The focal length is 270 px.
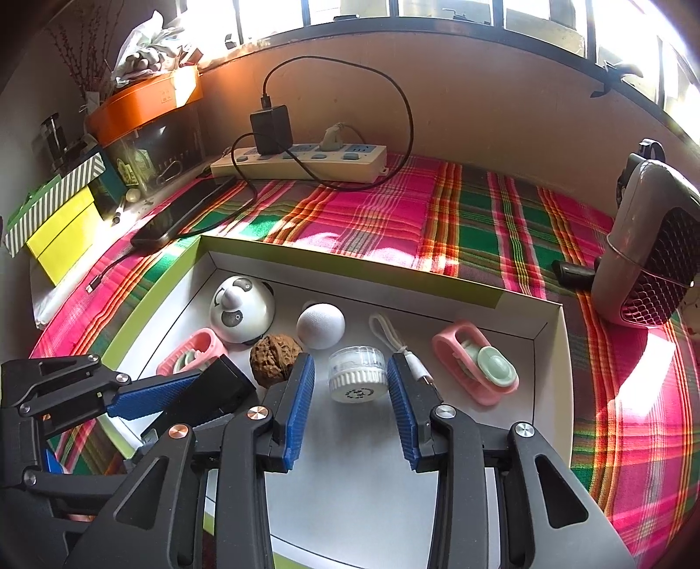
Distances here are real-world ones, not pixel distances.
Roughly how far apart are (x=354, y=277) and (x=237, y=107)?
462mm

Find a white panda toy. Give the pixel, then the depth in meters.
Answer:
[242,314], 0.147 meters

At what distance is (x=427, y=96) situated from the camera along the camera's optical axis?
0.28m

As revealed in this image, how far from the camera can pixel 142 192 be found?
366 mm

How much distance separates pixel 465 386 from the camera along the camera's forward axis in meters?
0.12

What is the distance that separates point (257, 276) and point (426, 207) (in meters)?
0.17

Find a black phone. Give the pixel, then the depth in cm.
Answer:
[184, 216], 25.5 cm

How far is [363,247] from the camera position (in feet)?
0.67

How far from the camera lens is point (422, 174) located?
0.995 feet

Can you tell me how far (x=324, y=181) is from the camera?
28.2 cm

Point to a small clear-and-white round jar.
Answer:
(357, 380)

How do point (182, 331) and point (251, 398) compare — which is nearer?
point (251, 398)

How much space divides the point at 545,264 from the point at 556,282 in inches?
0.92

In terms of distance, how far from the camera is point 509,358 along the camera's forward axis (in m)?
0.13

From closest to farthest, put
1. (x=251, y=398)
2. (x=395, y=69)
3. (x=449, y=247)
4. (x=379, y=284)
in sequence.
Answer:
1. (x=251, y=398)
2. (x=379, y=284)
3. (x=449, y=247)
4. (x=395, y=69)

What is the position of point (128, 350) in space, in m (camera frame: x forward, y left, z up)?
(0.127, 0.141, -0.037)

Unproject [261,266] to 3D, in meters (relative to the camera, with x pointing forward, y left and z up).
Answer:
(0.176, 0.059, 0.018)

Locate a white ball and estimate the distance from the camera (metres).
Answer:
(320, 326), 0.133 metres

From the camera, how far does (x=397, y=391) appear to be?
9.5cm

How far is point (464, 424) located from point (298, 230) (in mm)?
198

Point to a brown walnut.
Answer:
[274, 365]

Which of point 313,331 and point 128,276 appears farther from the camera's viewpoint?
point 128,276

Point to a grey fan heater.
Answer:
[648, 271]
